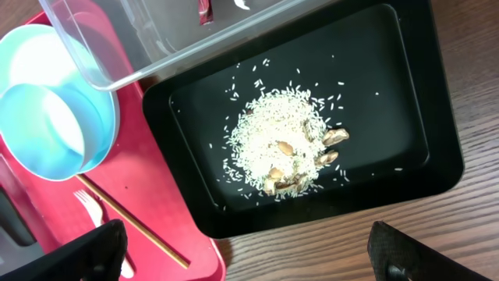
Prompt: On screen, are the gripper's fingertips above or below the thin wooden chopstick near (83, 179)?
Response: below

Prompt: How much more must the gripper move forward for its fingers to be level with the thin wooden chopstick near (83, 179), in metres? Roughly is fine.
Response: 0.23 m

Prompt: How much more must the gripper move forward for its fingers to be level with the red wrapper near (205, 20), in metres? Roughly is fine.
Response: 0.21 m

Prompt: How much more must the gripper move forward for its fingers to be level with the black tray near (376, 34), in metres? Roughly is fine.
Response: 0.18 m

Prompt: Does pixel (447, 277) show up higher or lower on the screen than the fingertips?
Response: lower

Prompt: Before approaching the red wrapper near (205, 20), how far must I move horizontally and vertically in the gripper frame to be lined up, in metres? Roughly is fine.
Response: left 0.04 m; up 0.07 m

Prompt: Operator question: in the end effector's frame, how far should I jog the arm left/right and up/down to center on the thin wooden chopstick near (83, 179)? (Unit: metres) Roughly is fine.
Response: left 0.23 m; down 0.13 m

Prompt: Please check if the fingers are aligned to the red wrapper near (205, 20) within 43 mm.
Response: no

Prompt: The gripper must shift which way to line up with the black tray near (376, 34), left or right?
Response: right

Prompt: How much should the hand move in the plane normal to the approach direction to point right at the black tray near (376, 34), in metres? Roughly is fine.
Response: right 0.12 m; up 0.06 m

